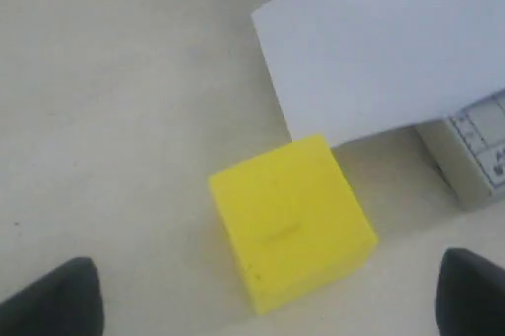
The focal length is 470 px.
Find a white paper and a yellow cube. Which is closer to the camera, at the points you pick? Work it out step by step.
White paper: at (395, 57), depth ≈ 28.1 cm
Yellow cube: at (288, 223), depth ≈ 21.8 cm
Depths: 21.8 < 28.1
Answer: yellow cube
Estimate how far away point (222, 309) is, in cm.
26.1
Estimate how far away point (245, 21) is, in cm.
33.6
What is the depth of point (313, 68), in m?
0.276
